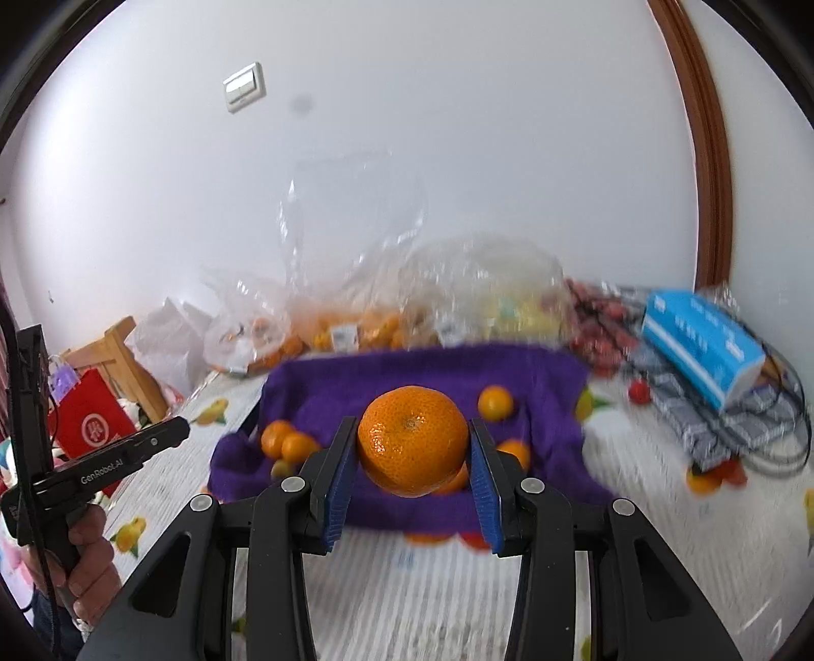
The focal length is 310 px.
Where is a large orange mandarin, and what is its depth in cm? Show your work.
Position in the image: (412, 440)
Edges: (357, 442), (468, 442)
Apparent size = 468 − 357 = 111 px
Actual size ≈ 3.9 cm
Depth = focal length × actual size ÷ apparent size = 310 × 3.9 ÷ 111 = 10.9 cm
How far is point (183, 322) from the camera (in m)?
0.546
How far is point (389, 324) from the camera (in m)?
0.449
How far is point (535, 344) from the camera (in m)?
0.335
